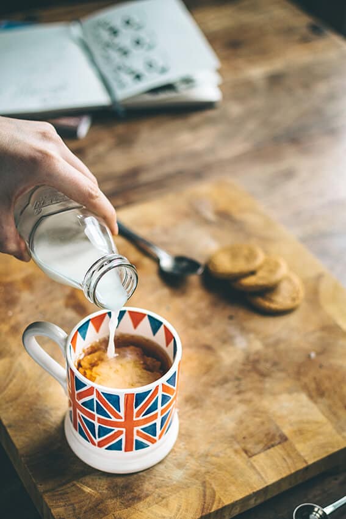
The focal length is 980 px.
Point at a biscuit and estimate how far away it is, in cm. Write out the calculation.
Location: (280, 296)
Endpoints: (254, 306), (302, 286)
Size in pixels = √((302 - 254)² + (306 - 286)²) = 52 px
True size ≈ 5.0 cm
Distance from the camera = focal length × true size / size in pixels = 980 × 5.0 / 52 = 94.2 cm
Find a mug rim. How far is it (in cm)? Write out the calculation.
Location: (124, 389)
Endpoints: (65, 355), (181, 348)
Size in pixels = √((181 - 65)² + (355 - 348)²) = 116 px
True size ≈ 8.8 cm
Distance from the camera = focal length × true size / size in pixels = 980 × 8.8 / 116 = 74.3 cm
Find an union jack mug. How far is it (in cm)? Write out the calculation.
Location: (111, 409)
Endpoints: (81, 321), (147, 468)
Size in pixels = √((147 - 81)² + (468 - 321)²) = 161 px
True size ≈ 12.6 cm
Distance from the camera = focal length × true size / size in pixels = 980 × 12.6 / 161 = 76.7 cm
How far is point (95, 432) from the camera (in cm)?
76.1
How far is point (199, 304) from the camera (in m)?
0.941
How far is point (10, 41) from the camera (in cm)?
132.9
